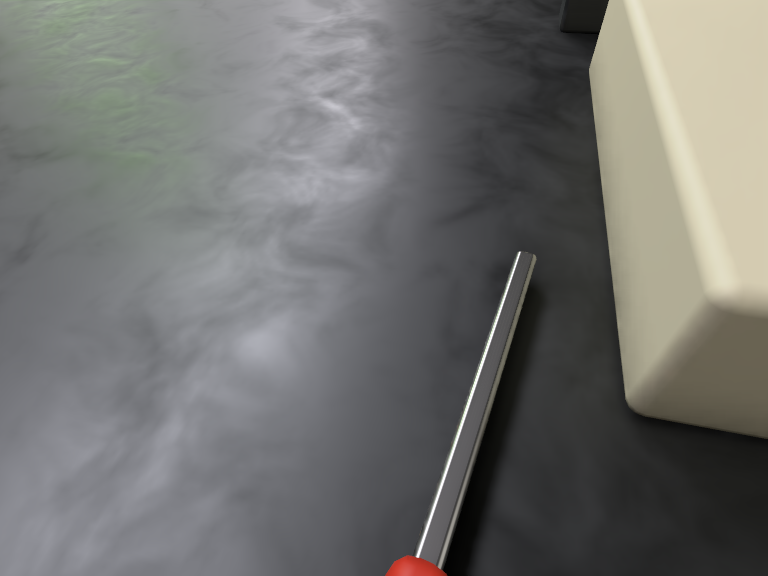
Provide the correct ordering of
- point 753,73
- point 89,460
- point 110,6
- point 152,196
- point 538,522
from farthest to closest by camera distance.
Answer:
point 110,6 → point 152,196 → point 753,73 → point 89,460 → point 538,522

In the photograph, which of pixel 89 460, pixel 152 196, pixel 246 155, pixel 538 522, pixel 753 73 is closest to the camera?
pixel 538 522

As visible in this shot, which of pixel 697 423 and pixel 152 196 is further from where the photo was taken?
pixel 152 196

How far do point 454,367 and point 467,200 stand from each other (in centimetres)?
13.7

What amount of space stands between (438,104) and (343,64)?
0.131 meters

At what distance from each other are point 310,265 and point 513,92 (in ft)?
0.890

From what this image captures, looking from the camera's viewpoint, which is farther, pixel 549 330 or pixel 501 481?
pixel 549 330

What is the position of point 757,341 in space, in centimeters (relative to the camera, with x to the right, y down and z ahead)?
(12.8, 1.8, 15.5)

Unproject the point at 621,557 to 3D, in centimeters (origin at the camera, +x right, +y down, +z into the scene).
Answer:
(9.2, 10.5, 17.6)

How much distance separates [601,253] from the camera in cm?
28.2

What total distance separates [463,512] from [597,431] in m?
0.074

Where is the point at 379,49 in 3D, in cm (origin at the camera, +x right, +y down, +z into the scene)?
(-0.5, -26.2, 49.8)

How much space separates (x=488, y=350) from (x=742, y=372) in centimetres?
9.7

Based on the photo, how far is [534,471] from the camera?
0.652ft

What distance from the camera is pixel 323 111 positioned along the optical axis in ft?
1.359

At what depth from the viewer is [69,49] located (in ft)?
1.770

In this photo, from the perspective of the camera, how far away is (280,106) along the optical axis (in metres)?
0.424

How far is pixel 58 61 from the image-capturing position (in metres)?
0.518

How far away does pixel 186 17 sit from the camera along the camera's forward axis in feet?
1.943

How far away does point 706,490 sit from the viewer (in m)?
0.190

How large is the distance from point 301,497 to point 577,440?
0.126 metres

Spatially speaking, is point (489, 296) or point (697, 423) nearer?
point (697, 423)

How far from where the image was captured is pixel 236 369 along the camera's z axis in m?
0.240
